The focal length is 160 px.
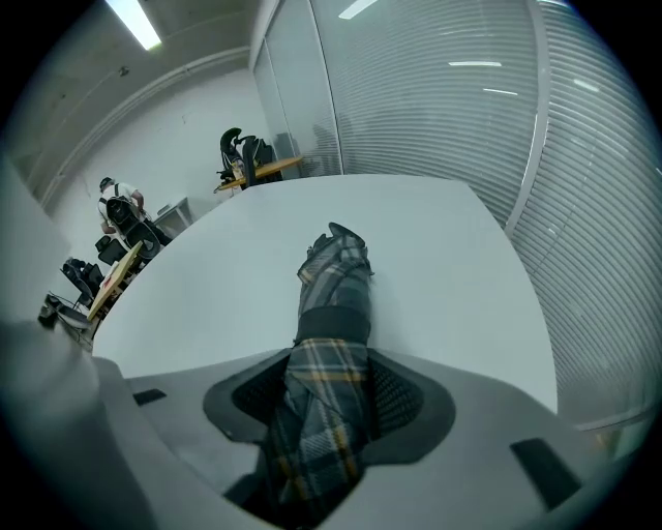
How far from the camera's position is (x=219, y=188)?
1.205 m

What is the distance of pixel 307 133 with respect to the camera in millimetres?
1135

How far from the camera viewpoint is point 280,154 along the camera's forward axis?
1.969 metres

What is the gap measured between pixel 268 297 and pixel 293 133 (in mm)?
1881

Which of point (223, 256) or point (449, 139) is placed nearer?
point (223, 256)

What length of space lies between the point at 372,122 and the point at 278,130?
67.34 inches

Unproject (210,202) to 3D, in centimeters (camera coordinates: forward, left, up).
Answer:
(220.5, 210.6, 110.8)

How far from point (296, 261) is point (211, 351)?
16.1 centimetres

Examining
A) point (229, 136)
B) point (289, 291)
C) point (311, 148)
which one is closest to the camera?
point (289, 291)

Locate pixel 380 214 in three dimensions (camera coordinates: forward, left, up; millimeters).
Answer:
(288, -93, 100)

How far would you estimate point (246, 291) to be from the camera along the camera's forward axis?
19.9 cm

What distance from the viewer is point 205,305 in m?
0.189

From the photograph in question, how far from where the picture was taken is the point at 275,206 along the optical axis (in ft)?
1.361

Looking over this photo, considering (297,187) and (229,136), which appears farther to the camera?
(229,136)

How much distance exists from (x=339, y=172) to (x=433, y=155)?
0.746 metres

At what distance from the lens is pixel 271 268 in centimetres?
22.5

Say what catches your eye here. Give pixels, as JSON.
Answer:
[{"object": "folded plaid umbrella", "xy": [334, 277]}]

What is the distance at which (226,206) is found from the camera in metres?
0.567
